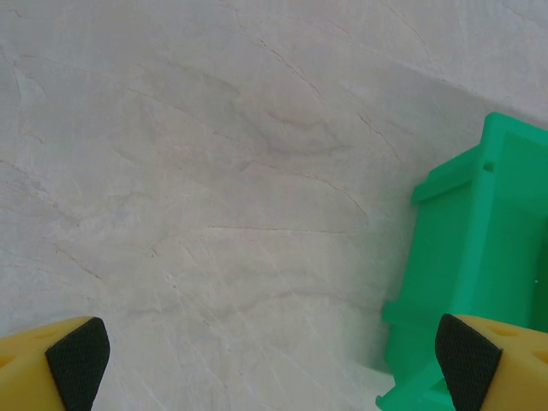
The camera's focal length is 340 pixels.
forward reach from fingertips to the green container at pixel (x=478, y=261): 3.0 inches
L/R of the green container w.r.t. gripper: Right
